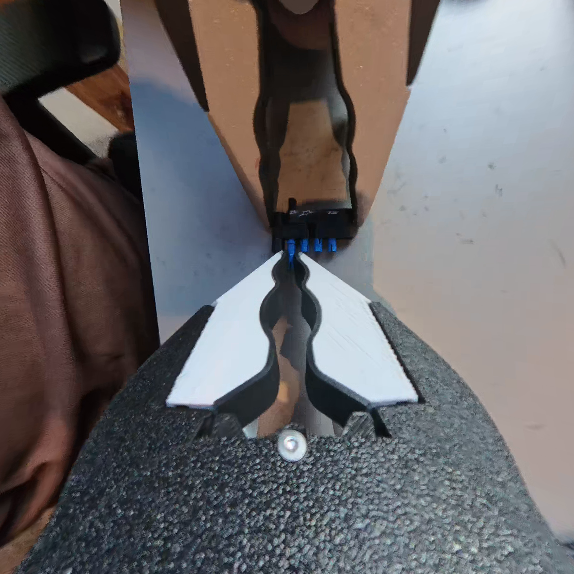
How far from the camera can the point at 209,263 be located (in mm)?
167

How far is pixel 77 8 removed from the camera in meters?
0.231

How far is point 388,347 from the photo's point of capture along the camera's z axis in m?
0.079

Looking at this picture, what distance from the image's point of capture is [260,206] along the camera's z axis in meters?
0.141

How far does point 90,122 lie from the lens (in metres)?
1.053

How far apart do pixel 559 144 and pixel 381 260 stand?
10.7 centimetres

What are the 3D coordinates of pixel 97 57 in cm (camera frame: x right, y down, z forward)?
(-17.0, -20.8, 23.2)

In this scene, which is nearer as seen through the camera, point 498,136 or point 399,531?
point 399,531

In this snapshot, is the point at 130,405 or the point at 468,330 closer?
the point at 130,405

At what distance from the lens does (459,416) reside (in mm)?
61

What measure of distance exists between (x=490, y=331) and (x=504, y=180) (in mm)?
80

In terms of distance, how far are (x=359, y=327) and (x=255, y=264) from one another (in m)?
0.091

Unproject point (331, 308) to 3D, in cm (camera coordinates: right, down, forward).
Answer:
(1.6, 0.8, 9.4)

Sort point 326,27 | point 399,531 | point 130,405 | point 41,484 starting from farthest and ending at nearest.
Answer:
point 41,484
point 326,27
point 130,405
point 399,531

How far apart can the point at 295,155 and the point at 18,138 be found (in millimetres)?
170

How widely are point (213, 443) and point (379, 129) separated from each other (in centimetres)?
12.4

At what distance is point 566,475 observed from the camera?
0.397 ft

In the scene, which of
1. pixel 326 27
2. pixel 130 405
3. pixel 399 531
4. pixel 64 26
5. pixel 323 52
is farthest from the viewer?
pixel 64 26

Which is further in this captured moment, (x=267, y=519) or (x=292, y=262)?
(x=292, y=262)

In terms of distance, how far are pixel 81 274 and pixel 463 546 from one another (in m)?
0.236

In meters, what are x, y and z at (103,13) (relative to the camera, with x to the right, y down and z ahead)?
(-0.166, -0.248, 0.231)

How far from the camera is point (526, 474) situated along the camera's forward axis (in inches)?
4.91

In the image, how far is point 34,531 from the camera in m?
0.999
